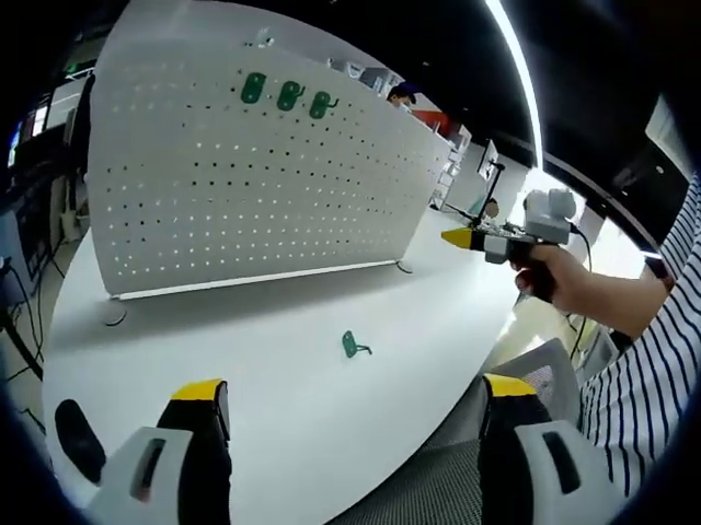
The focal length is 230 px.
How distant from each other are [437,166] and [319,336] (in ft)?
1.606

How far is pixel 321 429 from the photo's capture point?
221 mm

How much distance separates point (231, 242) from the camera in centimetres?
32.4

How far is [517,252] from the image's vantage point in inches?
9.30

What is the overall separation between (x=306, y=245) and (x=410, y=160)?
28.8cm

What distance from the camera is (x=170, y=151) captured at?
0.614 ft

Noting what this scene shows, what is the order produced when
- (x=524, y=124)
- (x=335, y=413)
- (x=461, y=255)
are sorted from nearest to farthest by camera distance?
(x=335, y=413) → (x=461, y=255) → (x=524, y=124)

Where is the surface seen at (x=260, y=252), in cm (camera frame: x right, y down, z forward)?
(-15.5, -3.5, 37.1)

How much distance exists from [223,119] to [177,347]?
29.8cm

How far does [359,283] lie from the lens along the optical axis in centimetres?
51.0

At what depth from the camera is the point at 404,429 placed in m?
0.246

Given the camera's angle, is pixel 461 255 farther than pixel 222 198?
Yes

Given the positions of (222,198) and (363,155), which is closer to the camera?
(222,198)

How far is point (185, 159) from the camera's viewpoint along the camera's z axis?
8.17 inches

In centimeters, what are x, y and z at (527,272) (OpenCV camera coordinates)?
(23.8, 0.0, 24.9)

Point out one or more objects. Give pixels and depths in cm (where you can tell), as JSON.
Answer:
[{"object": "striped sleeve", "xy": [646, 372]}, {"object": "white pegboard mounting plate", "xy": [252, 186], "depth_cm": 29.4}, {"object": "round white table", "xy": [274, 383], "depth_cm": 25.3}]

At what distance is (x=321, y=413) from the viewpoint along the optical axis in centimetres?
23.8

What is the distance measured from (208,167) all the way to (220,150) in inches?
1.08
